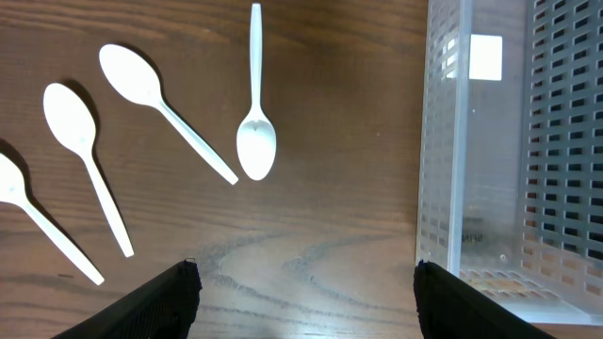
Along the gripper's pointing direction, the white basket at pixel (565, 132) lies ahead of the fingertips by 17.8 cm.
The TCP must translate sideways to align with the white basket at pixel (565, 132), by 22.5 cm right.
